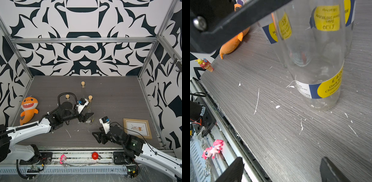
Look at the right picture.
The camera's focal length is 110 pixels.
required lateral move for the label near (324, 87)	right
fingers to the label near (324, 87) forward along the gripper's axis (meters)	0.08
